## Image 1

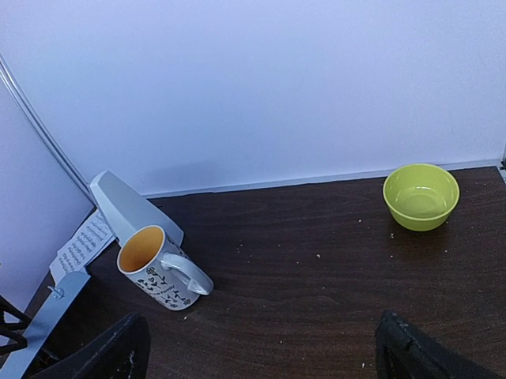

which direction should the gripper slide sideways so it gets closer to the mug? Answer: Left.
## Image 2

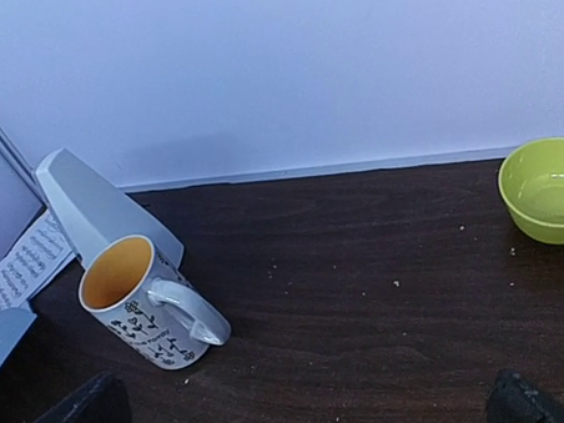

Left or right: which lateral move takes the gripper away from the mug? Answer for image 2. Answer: Right.
